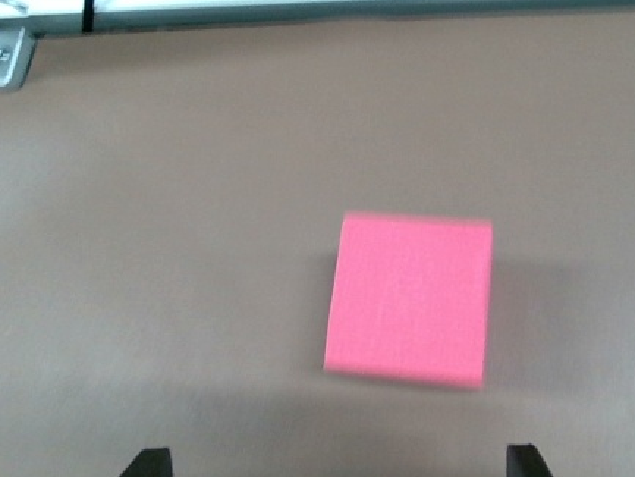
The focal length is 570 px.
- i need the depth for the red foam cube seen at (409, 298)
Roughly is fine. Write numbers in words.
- twenty-one centimetres
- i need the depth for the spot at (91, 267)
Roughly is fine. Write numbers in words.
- thirty-three centimetres
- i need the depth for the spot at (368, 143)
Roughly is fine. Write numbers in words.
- thirty centimetres
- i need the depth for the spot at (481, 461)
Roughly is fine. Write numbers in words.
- twenty-four centimetres
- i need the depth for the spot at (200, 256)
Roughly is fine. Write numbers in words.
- thirty-one centimetres
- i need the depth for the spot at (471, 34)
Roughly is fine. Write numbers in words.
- thirty-one centimetres
